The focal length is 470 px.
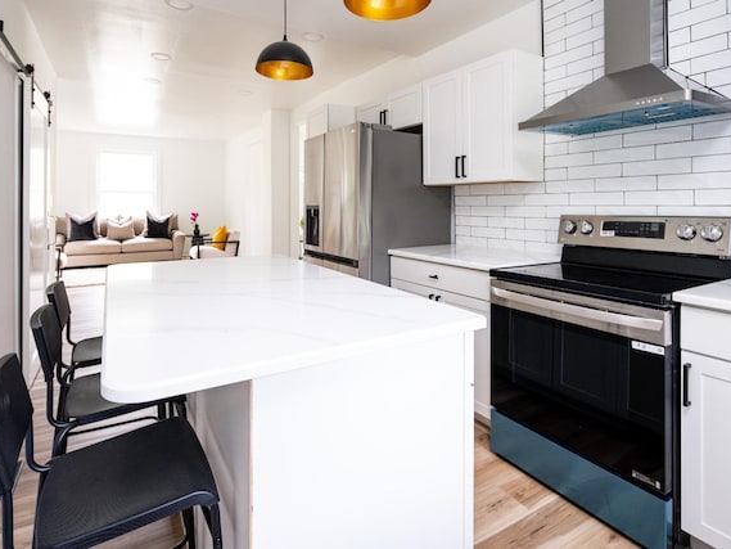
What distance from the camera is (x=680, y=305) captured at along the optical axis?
1.56m

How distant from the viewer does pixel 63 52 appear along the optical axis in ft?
13.3

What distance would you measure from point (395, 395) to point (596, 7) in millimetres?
2388

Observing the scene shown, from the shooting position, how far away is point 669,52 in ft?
7.01

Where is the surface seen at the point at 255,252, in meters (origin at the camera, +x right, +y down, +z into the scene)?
(-2.03, -0.40, 8.47)

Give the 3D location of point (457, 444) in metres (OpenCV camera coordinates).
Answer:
(0.25, 0.47, 1.29)

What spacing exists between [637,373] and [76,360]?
2.18m

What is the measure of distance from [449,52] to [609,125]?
1.59 meters

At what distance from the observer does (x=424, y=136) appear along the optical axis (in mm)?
3243

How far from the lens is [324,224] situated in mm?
3641

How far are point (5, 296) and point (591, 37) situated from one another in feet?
11.1

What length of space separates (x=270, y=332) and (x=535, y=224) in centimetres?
223

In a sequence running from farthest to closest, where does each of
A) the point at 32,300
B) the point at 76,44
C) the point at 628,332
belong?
the point at 76,44 → the point at 32,300 → the point at 628,332

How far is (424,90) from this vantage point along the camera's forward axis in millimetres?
3201

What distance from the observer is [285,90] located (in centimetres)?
531

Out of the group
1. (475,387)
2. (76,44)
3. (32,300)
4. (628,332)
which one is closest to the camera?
(628,332)

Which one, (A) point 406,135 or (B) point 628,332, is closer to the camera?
(B) point 628,332

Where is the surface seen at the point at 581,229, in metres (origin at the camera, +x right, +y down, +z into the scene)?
(1.13, -0.24, 2.48)

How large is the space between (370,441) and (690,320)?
114 centimetres

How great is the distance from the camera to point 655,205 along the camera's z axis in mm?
2213

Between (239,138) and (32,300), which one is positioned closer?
(32,300)

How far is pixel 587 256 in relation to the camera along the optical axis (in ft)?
8.03

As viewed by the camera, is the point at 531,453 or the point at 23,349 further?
the point at 23,349
